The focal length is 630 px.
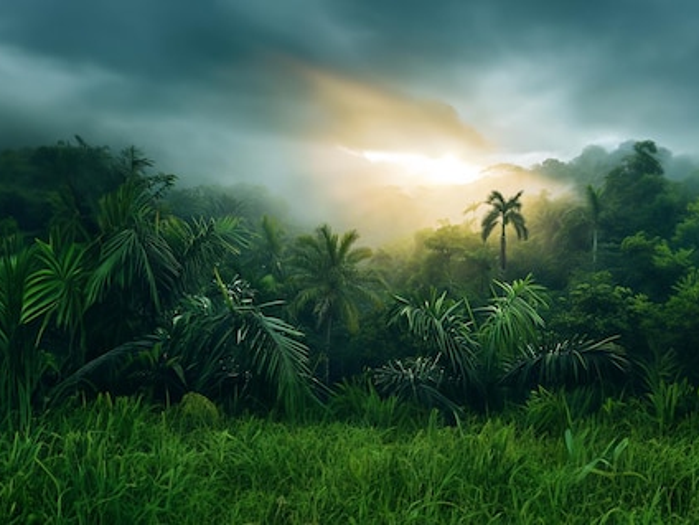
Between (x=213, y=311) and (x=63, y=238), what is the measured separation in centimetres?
195

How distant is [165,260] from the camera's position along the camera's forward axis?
7627 mm

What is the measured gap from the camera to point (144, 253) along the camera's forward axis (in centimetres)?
728

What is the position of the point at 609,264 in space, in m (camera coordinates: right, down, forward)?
(15.57, 0.15, 37.00)

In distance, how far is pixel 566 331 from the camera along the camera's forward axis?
2039 centimetres

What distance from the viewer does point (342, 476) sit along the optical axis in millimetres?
4123

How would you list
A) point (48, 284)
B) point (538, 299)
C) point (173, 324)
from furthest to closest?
point (538, 299), point (173, 324), point (48, 284)

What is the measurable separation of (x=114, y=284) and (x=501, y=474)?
5.13 metres

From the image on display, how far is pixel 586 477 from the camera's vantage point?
12.8 feet

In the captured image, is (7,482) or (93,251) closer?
(7,482)

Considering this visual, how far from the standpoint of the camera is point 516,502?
3596mm

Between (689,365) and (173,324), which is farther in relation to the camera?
(689,365)

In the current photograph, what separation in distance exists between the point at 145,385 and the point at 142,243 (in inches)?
71.2

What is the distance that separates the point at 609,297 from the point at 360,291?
35.4ft

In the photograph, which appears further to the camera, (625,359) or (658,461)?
(625,359)

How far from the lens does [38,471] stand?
4.03m

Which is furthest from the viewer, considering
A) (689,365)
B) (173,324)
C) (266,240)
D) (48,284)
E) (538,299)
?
(266,240)

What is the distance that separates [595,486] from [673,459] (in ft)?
2.42

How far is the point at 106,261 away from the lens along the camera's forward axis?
709cm

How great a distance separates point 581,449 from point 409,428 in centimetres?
237

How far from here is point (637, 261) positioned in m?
30.3

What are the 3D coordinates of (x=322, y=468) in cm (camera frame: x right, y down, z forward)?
(-18, 139, 429)

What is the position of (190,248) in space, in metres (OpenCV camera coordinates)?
(-2.02, -0.18, 8.20)
